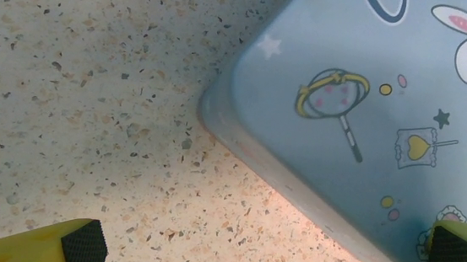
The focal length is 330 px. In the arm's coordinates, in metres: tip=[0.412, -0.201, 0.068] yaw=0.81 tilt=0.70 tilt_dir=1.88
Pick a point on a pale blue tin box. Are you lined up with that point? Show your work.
Pale blue tin box: pixel (374, 103)
Going straight down, the gripper lands at: (214, 208)
Gap right in the image: about 0.026 m
Gap up in the image: about 0.037 m
Image right, in the arm's axes = (cos(yaw), sin(yaw)) = (cos(0.81), sin(0.81)) = (0.689, 0.724)
Image up, in the arm's axes = (-sin(yaw), cos(yaw)) = (-0.724, 0.689)
Move = gap right * image right + gap up * image up = 0.026 * (0.689, 0.724) + 0.037 * (-0.724, 0.689) = (-0.009, 0.044) m
Target = tip + move = (0.412, -0.201) + (-0.009, 0.044) = (0.403, -0.157) m
Distance to move = sqrt((-0.009)^2 + 0.044^2) = 0.045 m
Lined up (within 0.02 m)? 0.045 >= 0.02, so no
